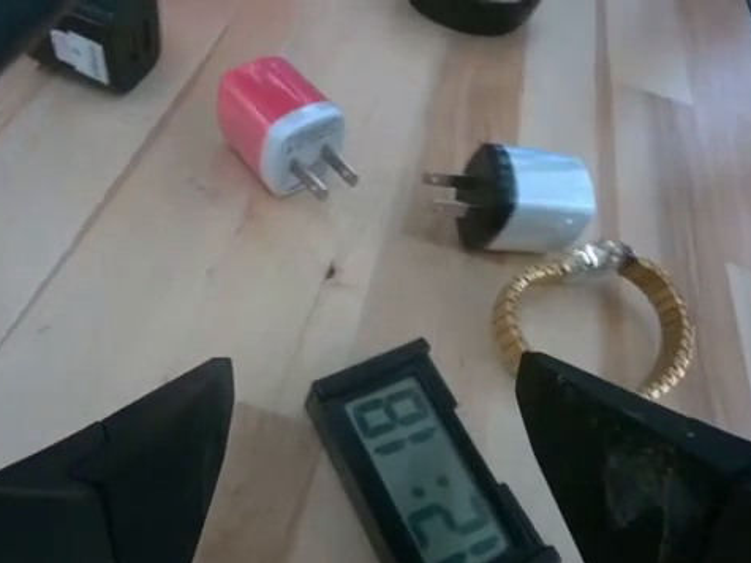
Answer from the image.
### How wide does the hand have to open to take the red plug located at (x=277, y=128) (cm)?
4.5

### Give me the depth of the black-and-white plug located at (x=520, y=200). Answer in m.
0.157

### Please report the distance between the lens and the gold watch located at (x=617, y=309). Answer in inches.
6.8

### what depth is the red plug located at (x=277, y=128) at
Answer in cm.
15.3

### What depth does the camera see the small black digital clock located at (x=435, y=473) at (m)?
0.123

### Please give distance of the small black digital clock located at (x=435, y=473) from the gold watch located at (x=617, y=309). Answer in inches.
3.8

